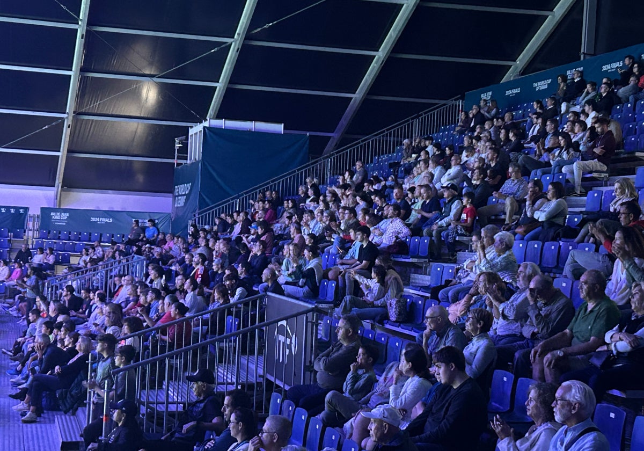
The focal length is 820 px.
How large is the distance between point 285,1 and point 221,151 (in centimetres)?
364

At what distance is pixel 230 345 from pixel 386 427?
5.22m

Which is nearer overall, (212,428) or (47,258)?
(212,428)

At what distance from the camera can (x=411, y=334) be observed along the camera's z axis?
24.5 feet

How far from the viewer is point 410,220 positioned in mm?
11281

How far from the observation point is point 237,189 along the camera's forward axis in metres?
18.4

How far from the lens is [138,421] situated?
24.3 feet

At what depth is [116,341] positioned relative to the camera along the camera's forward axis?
28.7ft

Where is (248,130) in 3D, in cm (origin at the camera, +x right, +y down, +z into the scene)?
(-165, -215, 1853)

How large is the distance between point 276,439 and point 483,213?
596 cm

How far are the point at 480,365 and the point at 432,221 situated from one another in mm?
5247

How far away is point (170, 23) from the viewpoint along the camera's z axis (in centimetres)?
1680

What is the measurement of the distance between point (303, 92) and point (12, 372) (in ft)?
32.0

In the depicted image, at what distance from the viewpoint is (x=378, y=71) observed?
60.2 ft

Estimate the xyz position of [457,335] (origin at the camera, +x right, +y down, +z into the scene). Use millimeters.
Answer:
(962, 779, 5832)

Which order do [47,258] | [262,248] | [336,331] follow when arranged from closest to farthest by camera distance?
1. [336,331]
2. [262,248]
3. [47,258]

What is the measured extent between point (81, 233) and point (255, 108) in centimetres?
665

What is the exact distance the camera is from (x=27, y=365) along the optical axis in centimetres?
1080

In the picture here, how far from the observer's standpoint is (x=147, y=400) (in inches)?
299

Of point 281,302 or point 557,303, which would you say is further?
point 281,302

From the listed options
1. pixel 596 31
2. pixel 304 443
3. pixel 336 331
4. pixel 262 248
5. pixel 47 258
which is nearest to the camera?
pixel 304 443

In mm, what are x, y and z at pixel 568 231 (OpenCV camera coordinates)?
(2457, 56, 8188)

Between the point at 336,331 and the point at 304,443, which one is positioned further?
the point at 336,331
